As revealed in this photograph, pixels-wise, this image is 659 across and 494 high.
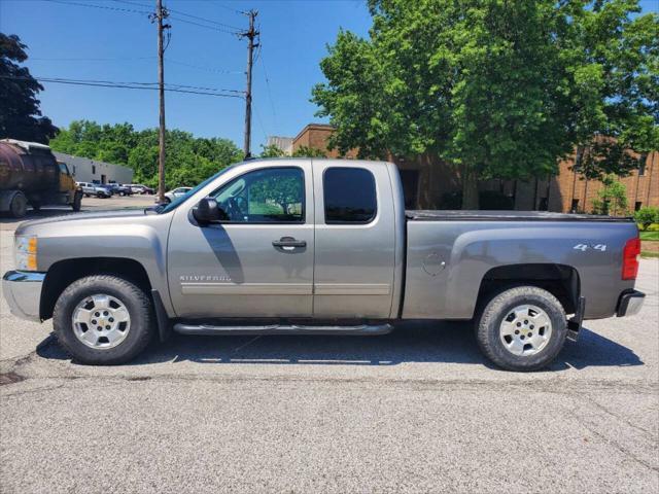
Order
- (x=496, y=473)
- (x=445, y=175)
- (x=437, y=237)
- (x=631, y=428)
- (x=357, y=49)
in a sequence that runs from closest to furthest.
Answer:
(x=496, y=473) < (x=631, y=428) < (x=437, y=237) < (x=357, y=49) < (x=445, y=175)

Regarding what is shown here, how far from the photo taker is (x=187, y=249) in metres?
4.00

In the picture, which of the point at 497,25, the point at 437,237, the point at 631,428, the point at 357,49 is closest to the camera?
the point at 631,428

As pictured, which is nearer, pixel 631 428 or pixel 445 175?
pixel 631 428

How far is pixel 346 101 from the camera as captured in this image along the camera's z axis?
1977 cm

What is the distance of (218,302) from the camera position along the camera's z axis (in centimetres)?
411

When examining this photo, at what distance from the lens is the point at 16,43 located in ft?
133

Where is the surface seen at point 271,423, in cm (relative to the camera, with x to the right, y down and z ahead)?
(-42, 127, 315)

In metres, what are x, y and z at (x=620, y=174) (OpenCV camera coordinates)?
(14.63, -3.65, 22.00)

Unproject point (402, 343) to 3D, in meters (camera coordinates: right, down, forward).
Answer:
(0.83, 1.10, 4.98)

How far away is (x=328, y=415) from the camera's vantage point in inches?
130

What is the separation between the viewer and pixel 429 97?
18500 mm

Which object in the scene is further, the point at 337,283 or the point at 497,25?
the point at 497,25

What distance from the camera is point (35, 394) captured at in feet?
11.6

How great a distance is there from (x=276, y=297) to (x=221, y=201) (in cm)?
105

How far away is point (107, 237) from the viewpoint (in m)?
3.99

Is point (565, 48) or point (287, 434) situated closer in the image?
point (287, 434)

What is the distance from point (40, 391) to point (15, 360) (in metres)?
0.89

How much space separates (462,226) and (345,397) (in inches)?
74.3

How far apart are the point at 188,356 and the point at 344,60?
62.3 feet

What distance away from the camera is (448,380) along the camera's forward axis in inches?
157

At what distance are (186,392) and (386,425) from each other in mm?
1650

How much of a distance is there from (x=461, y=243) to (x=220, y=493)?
286 cm
